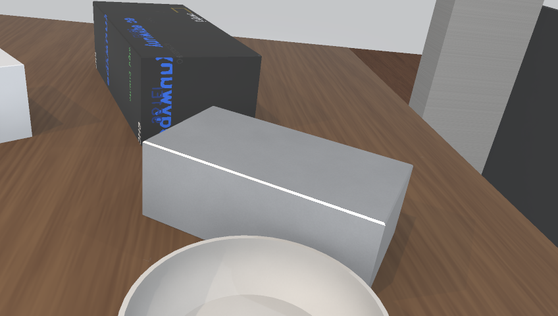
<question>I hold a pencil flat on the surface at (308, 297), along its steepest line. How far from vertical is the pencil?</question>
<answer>around 49°</answer>
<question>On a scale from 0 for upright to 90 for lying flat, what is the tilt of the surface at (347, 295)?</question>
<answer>around 20°</answer>
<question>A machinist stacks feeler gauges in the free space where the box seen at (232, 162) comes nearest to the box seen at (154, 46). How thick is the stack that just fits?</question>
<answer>around 4 cm</answer>
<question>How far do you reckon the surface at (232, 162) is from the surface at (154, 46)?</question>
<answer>around 15 cm</answer>
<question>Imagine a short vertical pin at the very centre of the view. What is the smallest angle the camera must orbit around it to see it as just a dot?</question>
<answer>around 64°</answer>
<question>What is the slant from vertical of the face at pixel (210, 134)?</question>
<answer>around 90°</answer>
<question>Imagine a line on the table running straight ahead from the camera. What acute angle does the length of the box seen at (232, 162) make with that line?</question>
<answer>around 69°</answer>
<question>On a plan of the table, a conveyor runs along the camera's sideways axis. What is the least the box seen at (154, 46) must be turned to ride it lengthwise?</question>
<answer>around 62°</answer>
